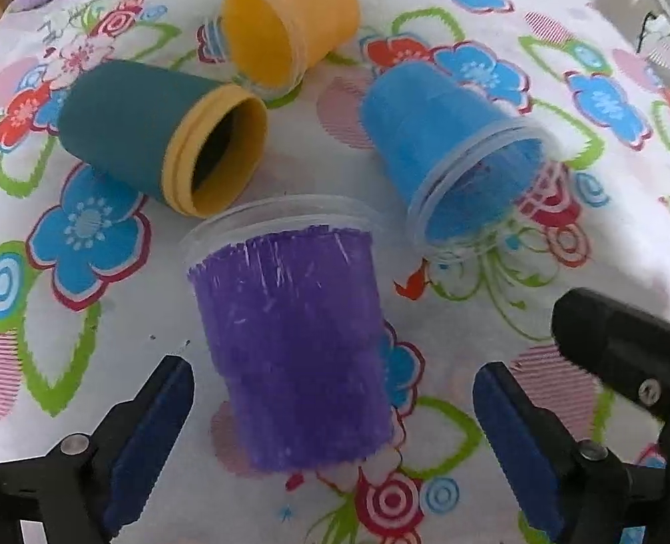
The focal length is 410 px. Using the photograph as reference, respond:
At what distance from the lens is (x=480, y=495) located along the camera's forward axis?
0.499 feet

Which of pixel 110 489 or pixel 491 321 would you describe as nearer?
pixel 110 489

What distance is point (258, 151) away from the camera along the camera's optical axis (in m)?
0.207

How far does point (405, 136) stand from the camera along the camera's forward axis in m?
0.166

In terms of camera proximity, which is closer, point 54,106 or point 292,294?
point 292,294

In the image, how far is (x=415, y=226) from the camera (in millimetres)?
160

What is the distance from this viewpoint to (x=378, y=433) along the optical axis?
127mm

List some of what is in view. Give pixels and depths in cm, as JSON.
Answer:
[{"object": "purple cup", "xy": [294, 346], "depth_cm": 11.7}, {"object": "orange cup", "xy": [290, 23], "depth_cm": 18.5}, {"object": "blue cup", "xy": [450, 160], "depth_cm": 14.0}, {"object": "dark teal cup", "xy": [164, 133], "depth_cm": 15.6}]

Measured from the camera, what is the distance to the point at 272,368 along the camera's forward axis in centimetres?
11.8

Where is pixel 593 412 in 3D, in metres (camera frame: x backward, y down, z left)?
(-0.165, 0.071, -0.128)

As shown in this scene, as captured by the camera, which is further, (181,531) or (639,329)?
(181,531)

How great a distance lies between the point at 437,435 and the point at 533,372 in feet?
0.183

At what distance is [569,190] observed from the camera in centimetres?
21.6

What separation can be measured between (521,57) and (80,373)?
36.3 cm

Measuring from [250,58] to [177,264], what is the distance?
14.2 cm

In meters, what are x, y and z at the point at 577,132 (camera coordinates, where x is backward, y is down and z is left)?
(-0.237, -0.094, -0.170)

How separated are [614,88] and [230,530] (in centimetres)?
40.4

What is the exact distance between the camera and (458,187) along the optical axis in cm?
20.2
